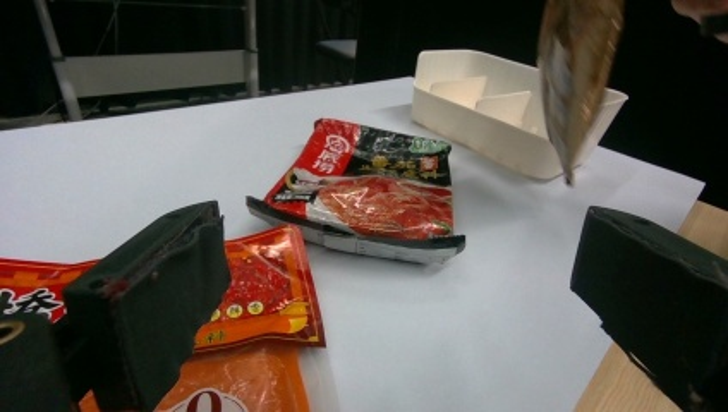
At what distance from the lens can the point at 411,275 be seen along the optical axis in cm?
26.6

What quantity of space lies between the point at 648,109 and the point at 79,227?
868 millimetres

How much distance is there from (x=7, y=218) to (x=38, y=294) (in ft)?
0.347

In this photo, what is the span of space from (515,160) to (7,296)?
1.437 ft

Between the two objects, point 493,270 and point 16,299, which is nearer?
point 16,299

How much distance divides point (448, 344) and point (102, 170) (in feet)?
1.064

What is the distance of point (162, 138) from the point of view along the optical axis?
0.397 m

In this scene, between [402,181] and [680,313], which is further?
[402,181]

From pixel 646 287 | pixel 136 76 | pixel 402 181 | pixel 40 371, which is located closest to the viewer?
pixel 40 371

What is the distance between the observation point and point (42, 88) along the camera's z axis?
1720 millimetres

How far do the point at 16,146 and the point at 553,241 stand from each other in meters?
0.498

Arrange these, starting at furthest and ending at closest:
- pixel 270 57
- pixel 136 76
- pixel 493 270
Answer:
pixel 270 57 > pixel 136 76 > pixel 493 270

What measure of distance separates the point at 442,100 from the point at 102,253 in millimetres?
389

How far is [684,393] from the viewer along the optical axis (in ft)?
0.207

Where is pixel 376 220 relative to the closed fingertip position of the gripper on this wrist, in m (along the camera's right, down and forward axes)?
(-0.001, 0.002, 0.141)

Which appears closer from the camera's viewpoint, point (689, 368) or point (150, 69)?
point (689, 368)

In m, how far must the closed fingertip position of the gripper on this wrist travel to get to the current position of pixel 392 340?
0.126

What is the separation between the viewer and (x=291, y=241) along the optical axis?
0.242 m

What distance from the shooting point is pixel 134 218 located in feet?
0.920

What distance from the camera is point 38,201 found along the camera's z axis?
0.283 metres

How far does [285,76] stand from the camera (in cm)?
257.6

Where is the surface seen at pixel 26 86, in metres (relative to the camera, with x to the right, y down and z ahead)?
(-1.536, -0.546, 1.685)

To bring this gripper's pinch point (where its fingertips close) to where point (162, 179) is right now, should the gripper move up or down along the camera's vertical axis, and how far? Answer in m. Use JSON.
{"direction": "up", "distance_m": 0.032}

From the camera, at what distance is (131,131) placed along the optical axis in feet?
1.321

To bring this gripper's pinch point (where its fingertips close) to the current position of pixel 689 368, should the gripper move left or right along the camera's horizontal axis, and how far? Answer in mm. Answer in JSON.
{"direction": "right", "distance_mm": 45}

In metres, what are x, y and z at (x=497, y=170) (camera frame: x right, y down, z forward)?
(0.154, -0.041, 0.431)

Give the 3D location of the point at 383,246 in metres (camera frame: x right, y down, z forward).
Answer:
(0.013, 0.027, 0.252)
